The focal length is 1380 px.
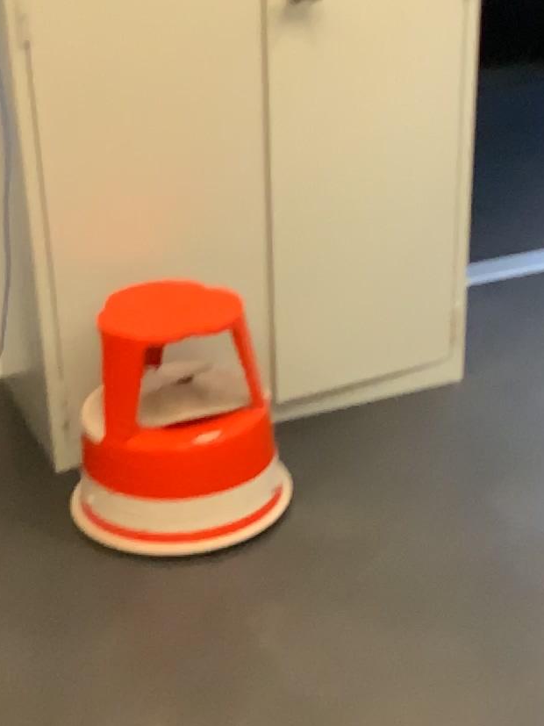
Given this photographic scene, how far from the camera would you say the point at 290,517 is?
276cm

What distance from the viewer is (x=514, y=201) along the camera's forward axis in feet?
14.3

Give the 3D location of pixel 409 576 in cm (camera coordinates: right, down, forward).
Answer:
(26, 40, 256)

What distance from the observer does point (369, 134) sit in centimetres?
294

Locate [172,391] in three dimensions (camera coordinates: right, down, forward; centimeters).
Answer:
(-19, 6, 270)

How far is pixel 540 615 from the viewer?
2.43 m

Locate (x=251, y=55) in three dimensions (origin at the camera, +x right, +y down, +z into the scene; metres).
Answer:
(-0.04, -0.61, 2.77)

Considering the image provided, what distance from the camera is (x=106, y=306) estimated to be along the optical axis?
2.60 meters

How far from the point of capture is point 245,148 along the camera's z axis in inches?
112

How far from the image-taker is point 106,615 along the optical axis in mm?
2488

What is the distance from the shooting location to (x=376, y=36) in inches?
112

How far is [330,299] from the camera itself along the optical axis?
120 inches
